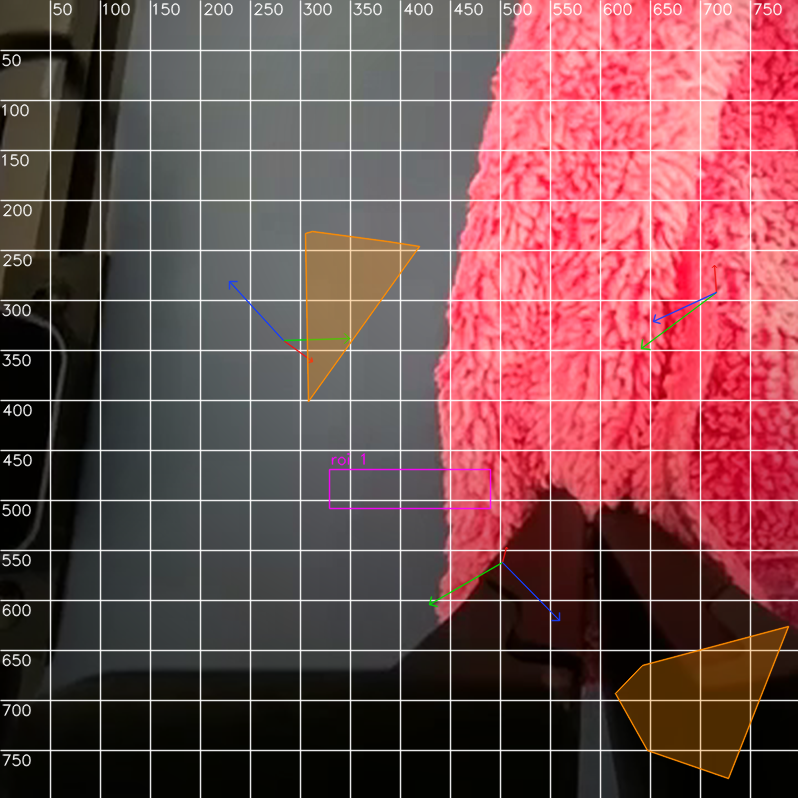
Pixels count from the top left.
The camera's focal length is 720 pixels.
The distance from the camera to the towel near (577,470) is 9.7 cm.
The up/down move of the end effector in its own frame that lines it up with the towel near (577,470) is 1.3 cm up.
